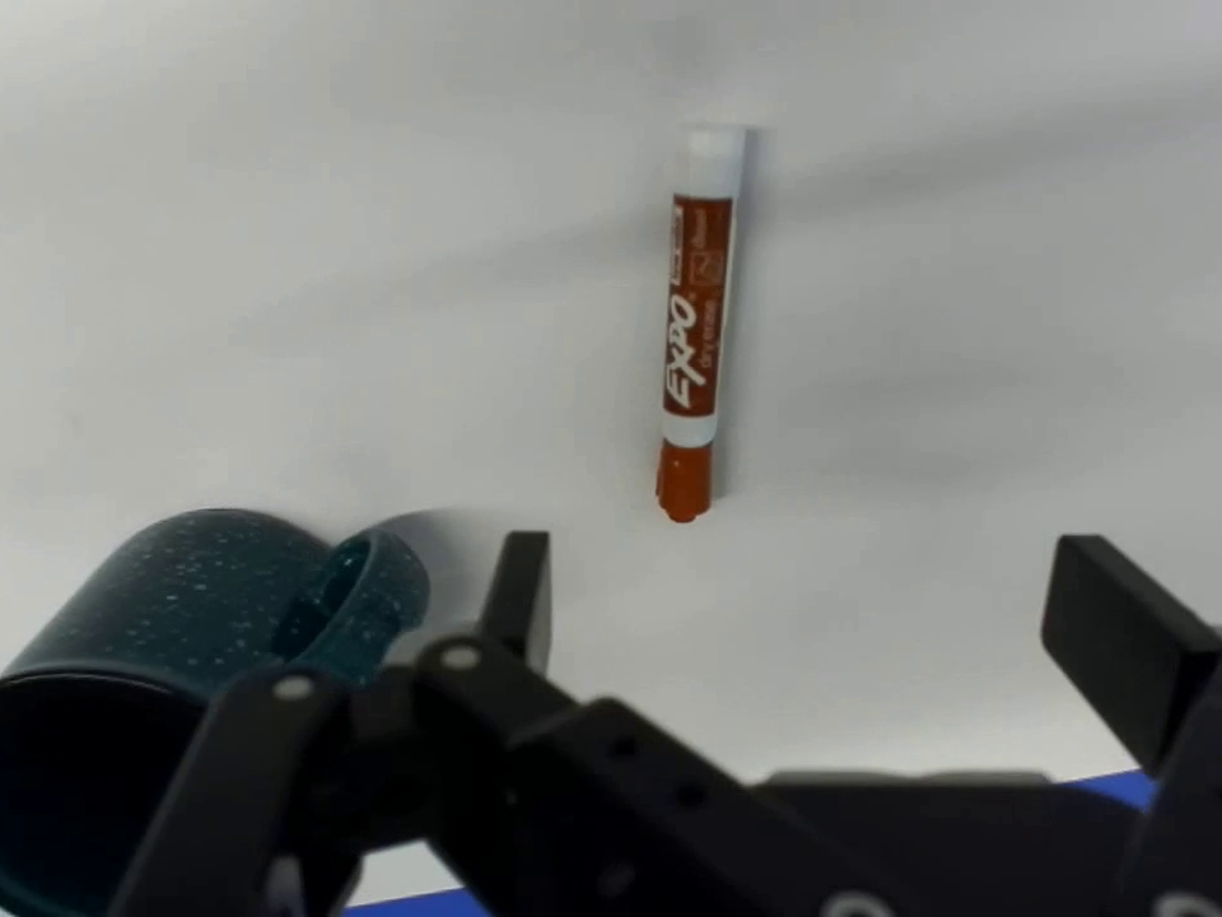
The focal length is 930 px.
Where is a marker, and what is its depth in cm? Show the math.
Location: (713, 142)
Edge pixels: (675, 521), (713, 126)
Size in the image = sqrt((713 - 675)**2 + (521 - 126)**2) = 397 px
Real size ~ 12.3 cm
Depth = focal length * real size / size in the image = 930 * 12.3 / 397 = 28.8 cm
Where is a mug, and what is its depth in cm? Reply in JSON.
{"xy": [222, 596], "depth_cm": 27.2}
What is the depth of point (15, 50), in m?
0.248
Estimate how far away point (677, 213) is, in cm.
26.7
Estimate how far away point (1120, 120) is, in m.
0.264
